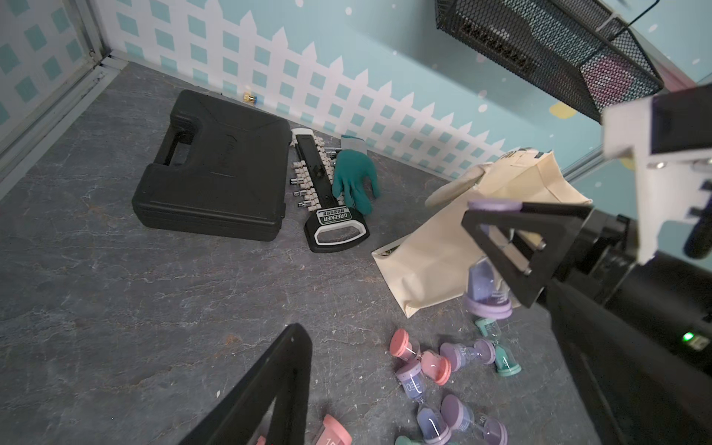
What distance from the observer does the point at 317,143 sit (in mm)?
574

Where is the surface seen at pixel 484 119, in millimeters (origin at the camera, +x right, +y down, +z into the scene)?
(309, -212, 591)

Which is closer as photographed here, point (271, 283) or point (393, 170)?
point (271, 283)

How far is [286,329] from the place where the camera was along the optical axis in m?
0.09

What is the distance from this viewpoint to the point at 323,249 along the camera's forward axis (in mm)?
432

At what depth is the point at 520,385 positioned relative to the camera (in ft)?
1.55

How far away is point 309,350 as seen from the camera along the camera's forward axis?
3.58 inches

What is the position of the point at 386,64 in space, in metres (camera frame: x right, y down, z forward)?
(0.067, -0.287, 0.508)

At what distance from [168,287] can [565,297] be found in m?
0.40

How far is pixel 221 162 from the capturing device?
0.39 metres

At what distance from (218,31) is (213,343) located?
0.52 m

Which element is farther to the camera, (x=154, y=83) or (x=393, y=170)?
(x=393, y=170)

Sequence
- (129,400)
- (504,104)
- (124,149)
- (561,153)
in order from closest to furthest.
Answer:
(129,400), (124,149), (504,104), (561,153)

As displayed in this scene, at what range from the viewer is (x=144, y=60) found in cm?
50.9

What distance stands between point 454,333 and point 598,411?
44.4 centimetres

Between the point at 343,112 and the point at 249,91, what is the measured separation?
215mm

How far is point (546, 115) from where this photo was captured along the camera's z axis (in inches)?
23.12
